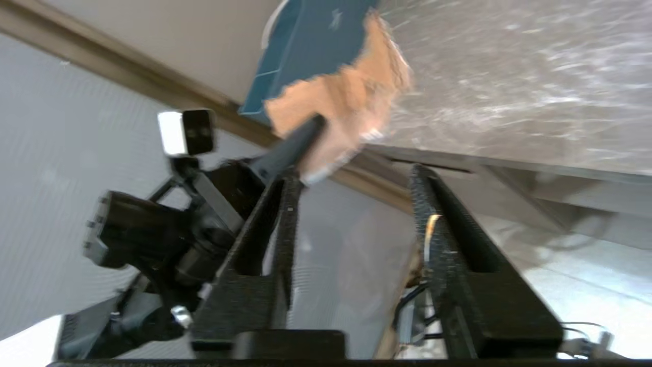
Between the spot at pixel (125,148) and the teal-blue box at (311,45), how far is it?
Options: 26.8 centimeters | 9.1 centimeters | 15.6 centimeters | 46.0 centimeters

46.0 centimeters

The spot at pixel (125,148) is further than the spot at pixel (453,61) by how much?
Options: 8.5 centimeters | 26.6 centimeters | 15.0 centimeters | 4.8 centimeters

15.0 centimeters

Depth of the spot at pixel (317,212) minus depth of the teal-blue box at (311,45)?
Options: 84.4 centimeters | 34.3 centimeters | 53.8 centimeters | 132.4 centimeters

34.3 centimeters

In this picture, how far from the camera is the spot at pixel (267,25)?
Options: 52.5 centimeters | 75.3 centimeters

75.3 centimeters

Tell which is farther away: the spot at pixel (91,274) or the spot at pixel (513,28).
Options: the spot at pixel (513,28) | the spot at pixel (91,274)

the spot at pixel (91,274)

